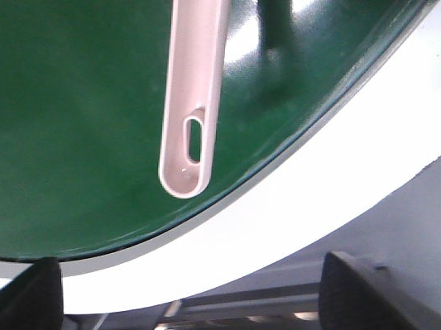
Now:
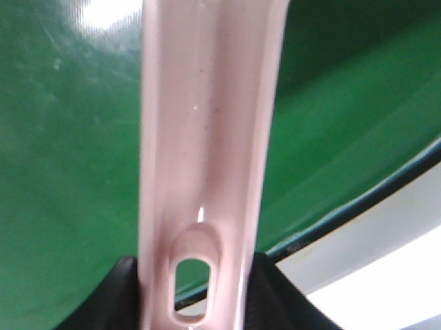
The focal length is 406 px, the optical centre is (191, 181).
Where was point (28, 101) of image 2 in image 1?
[93, 35]
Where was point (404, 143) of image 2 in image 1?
[324, 80]
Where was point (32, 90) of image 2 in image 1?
[95, 27]
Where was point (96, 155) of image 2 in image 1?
[128, 78]
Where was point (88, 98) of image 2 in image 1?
[125, 34]
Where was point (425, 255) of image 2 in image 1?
[318, 155]
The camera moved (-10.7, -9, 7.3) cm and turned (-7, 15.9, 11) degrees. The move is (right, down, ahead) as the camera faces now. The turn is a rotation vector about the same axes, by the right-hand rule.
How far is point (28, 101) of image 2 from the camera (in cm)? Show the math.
Match in image 1: (93, 35)
Lens distortion: small
With the camera's turn undone = (93, 35) rotated by (7, -15.9, -11) degrees = (-86, -10)
Disparity in x = -86 - 28 = -114 px
Pixels from centre = -86 - 191 = -277 px
Depth = (focal length * move right - pixels from centre * move ahead) / disparity = (406 * (-10.7) - (-277) * 7.3) / (-114) = (-4344.2 - (-2022.1)) / (-114) = -2322.1 / (-114) = 20.4 cm
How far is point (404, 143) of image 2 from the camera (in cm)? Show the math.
Match in image 1: (324, 80)
Lens distortion: small
With the camera's turn undone = (324, 80) rotated by (7, -15.9, -11) degrees = (184, 18)
Disparity in x = 184 - 404 = -220 px
Pixels from centre = 184 - 191 = -7 px
Depth = (focal length * move right - pixels from centre * move ahead) / disparity = (406 * (-10.7) - (-7) * 7.3) / (-220) = (-4344.2 - (-51.1)) / (-220) = -4293.1 / (-220) = 19.5 cm
